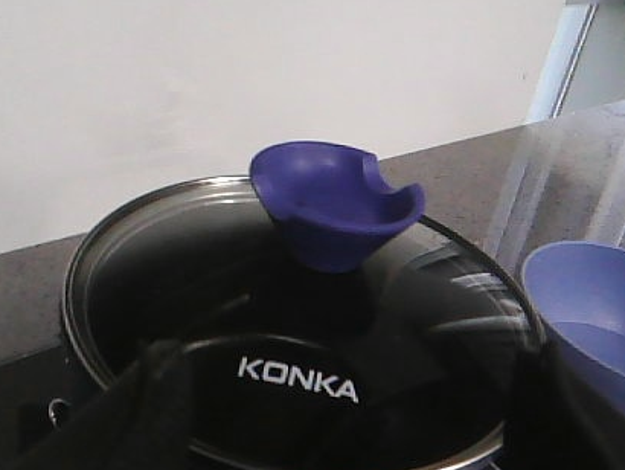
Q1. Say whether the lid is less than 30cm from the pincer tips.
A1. yes

